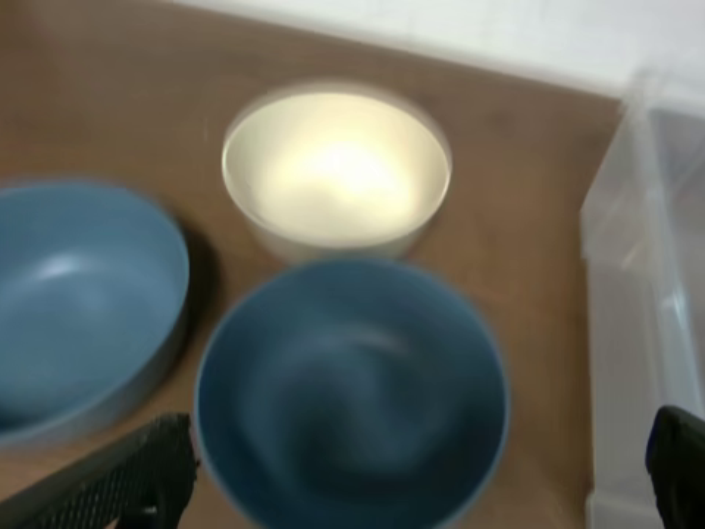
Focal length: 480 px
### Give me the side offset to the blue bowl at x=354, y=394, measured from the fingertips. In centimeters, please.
3.7 to the left

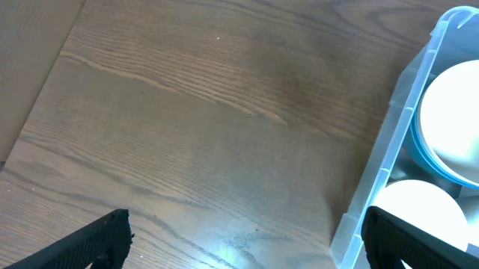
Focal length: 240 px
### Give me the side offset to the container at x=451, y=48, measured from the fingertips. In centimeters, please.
31.2 to the right

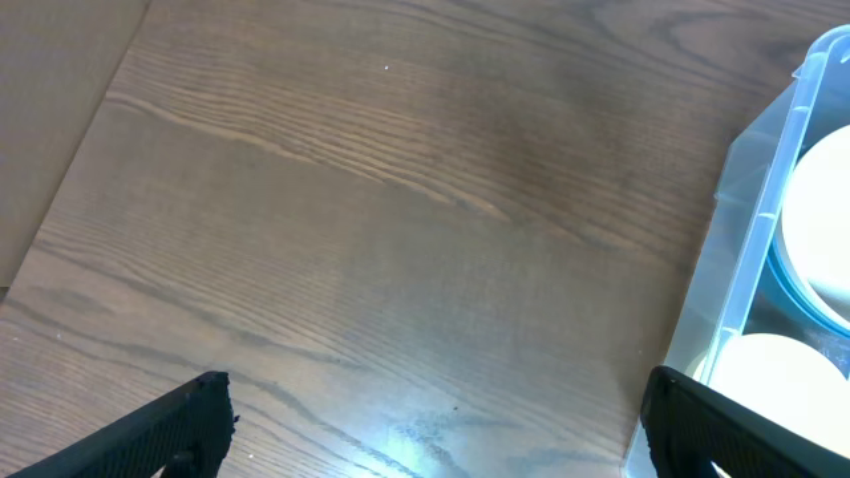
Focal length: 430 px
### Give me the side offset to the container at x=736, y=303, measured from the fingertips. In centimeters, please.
19.2 to the right

